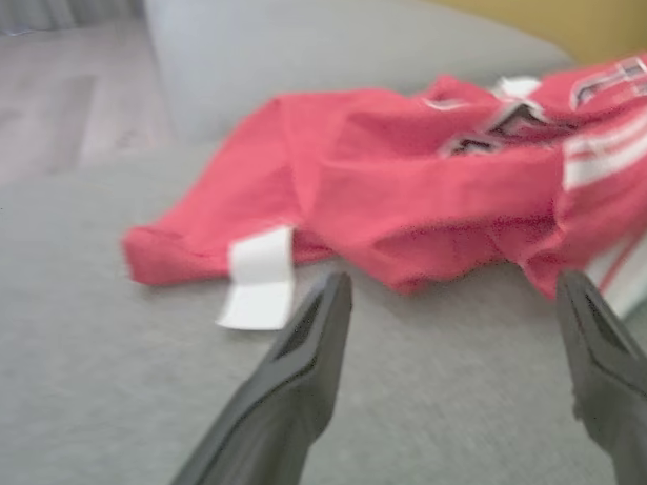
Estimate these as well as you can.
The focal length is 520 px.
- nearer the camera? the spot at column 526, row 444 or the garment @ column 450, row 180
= spot at column 526, row 444
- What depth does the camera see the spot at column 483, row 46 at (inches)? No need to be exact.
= 28
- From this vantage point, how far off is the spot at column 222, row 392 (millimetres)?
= 186
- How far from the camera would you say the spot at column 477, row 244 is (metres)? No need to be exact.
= 0.20
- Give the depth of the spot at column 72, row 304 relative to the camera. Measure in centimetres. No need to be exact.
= 24
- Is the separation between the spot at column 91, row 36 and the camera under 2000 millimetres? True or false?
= false
